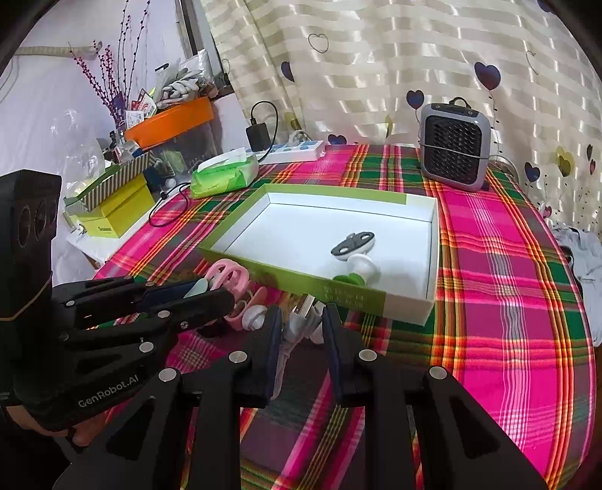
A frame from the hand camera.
point <371, 90> or point <447, 117> in front:
point <447, 117>
point <360, 195> compared to point <312, 281>, nearer:
point <312, 281>
depth reading for point <206, 349>:
19 cm
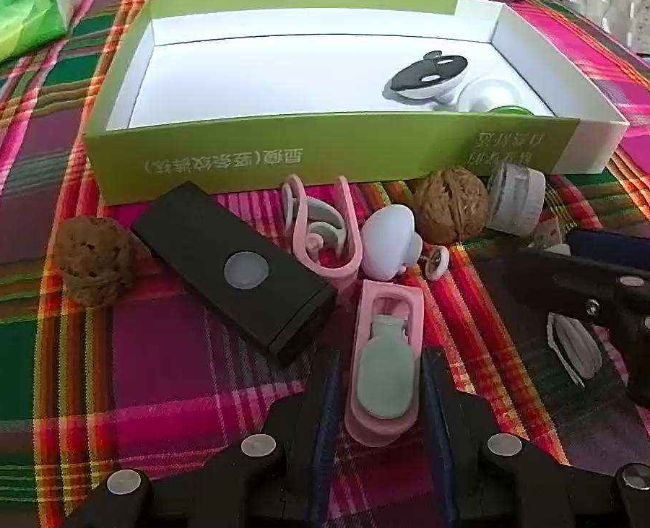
point <76, 453> or point <474, 61> in front:
point <76, 453>
point <620, 68> compared to point <596, 192>, nearer:
point <596, 192>
depth reading for point <560, 301>:
12 cm
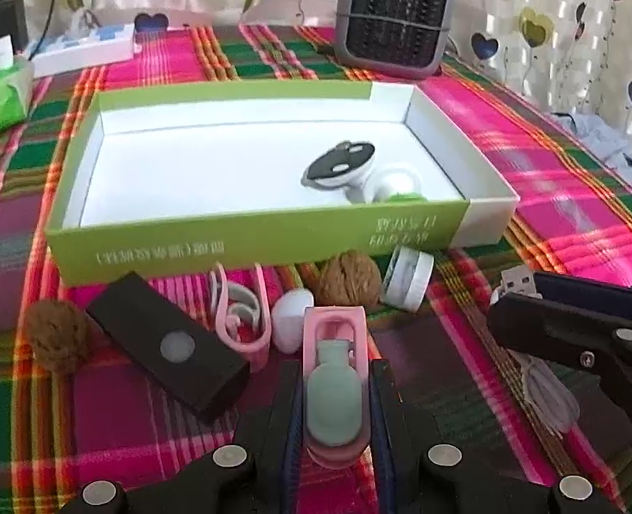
point <53, 277> or point <249, 168> in front:
point <53, 277>
point <342, 364> compared to point <74, 224>, nearer:
point <342, 364>
depth reading for point <371, 400>:
10 cm
